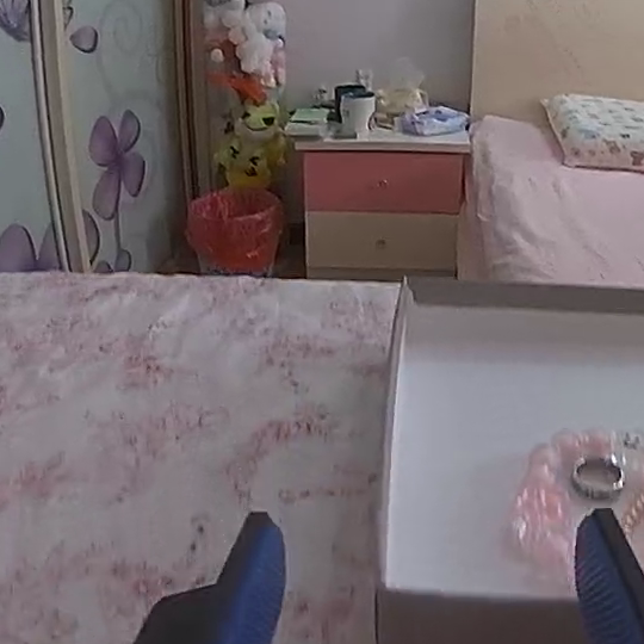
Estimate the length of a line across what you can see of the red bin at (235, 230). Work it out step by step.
True size ≈ 26.7 cm
Edges: (186, 232), (283, 232)
Size in pixels = 283 − 186 = 97 px
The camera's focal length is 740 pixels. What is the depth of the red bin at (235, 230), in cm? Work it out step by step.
Distance = focal length × true size / size in pixels = 740 × 26.7 / 97 = 203.7 cm
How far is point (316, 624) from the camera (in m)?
0.221
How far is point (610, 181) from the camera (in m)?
1.667
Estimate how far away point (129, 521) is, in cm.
25.4
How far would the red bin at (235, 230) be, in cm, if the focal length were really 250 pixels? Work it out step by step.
Distance = focal length × true size / size in pixels = 250 × 26.7 / 97 = 68.8 cm
